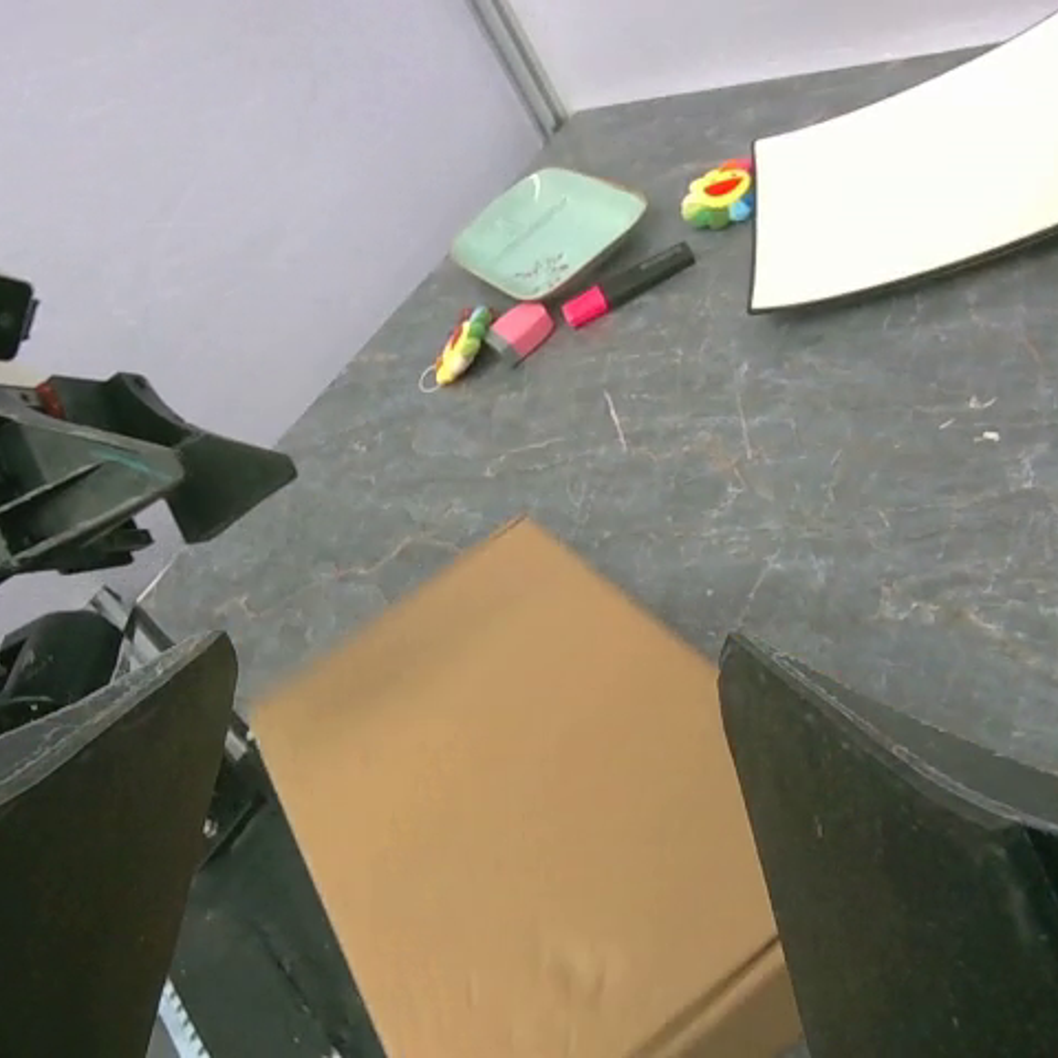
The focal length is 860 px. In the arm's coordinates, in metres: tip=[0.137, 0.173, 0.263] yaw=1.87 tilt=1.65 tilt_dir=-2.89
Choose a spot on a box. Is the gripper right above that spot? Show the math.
Box: pixel (512, 816)
Where the gripper would land: (854, 1025)
Error right in the picture ≈ -0.091 m
Error up in the picture ≈ 0.071 m
Picture right, in the arm's axes = (cos(yaw), sin(yaw)) = (cos(1.87), sin(1.87)) = (-0.295, 0.956)
Picture up, in the arm's axes = (-sin(yaw), cos(yaw)) = (-0.956, -0.295)
Move = error right × picture right + error up × picture up = -0.091 × (-0.295, 0.956) + 0.071 × (-0.956, -0.295) = (-0.041, -0.108) m
Goal = tip + move = (0.137, 0.173) + (-0.041, -0.108) = (0.096, 0.065) m
Length of the move = √((-0.041)² + (-0.108)²) = 0.116 m
Lined up (within 0.02 m)? 0.116 ≥ 0.02, so no
